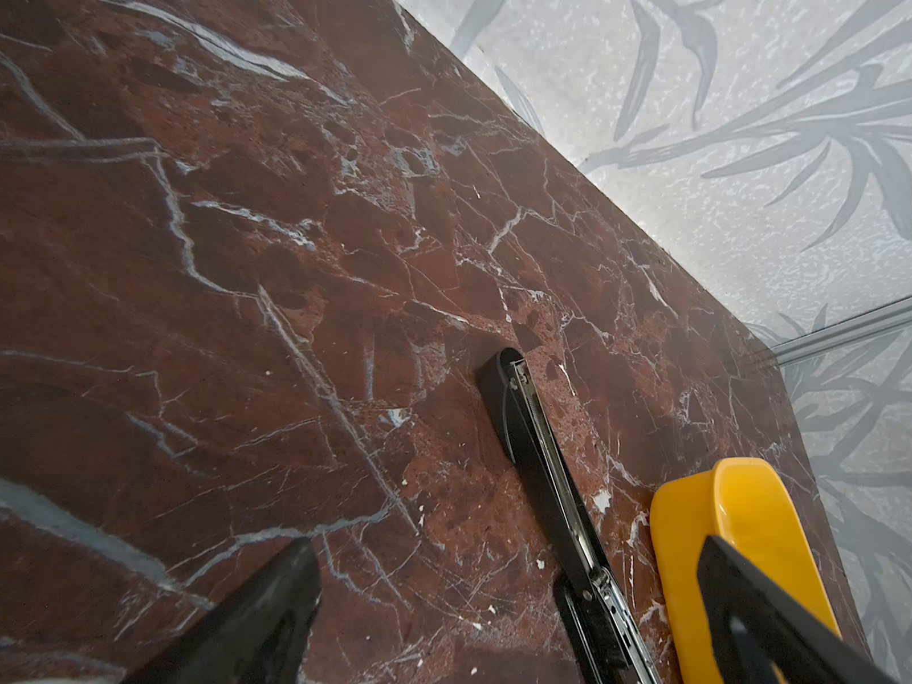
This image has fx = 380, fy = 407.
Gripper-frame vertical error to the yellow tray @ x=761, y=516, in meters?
In the gripper frame, the vertical correction needed to align with the yellow tray @ x=761, y=516 is 0.22 m down.
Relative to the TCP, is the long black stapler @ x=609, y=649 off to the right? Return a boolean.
True
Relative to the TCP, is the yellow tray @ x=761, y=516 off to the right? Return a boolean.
True
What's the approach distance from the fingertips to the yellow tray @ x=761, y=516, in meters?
Approximately 0.20 m.
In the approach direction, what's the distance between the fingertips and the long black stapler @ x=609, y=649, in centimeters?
Close to 6 cm.
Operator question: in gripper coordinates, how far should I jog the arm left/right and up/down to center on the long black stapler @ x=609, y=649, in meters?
Go 0.06 m to the right and 0.16 m down.
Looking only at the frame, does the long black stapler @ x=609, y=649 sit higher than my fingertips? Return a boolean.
False.
